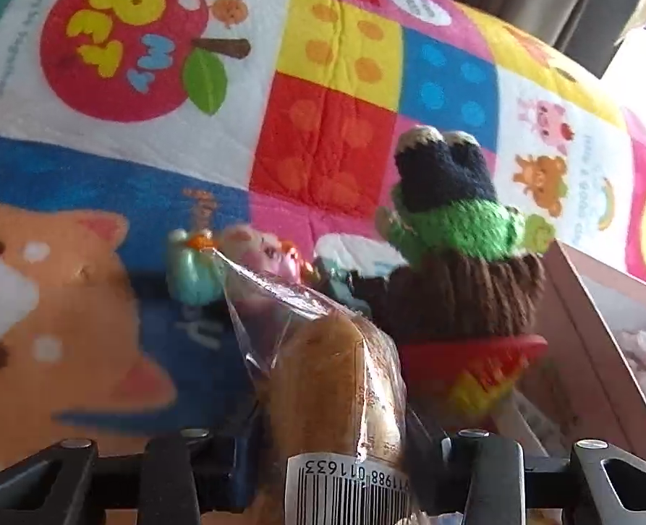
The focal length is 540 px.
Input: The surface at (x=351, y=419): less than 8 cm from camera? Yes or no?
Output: No.
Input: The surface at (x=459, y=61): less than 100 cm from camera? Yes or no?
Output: Yes.
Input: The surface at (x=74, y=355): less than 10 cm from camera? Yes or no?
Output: No.
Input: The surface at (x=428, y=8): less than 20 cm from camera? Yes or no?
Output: No.
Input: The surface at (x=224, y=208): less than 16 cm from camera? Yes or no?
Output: No.
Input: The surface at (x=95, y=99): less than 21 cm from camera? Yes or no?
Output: No.
